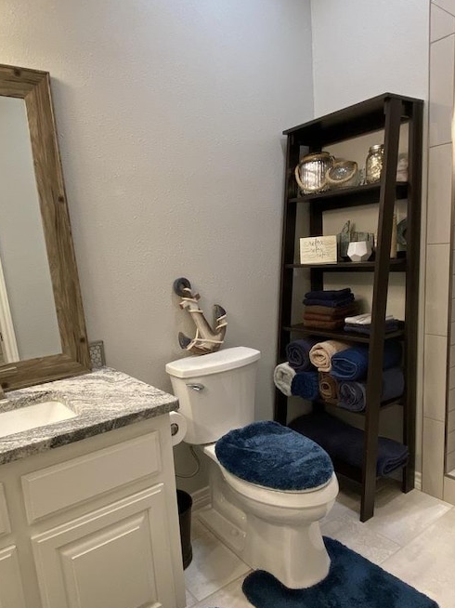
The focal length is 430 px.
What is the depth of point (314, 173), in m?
2.035
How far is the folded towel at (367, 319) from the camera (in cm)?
191.6
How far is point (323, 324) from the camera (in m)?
2.052
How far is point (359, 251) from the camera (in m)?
1.864
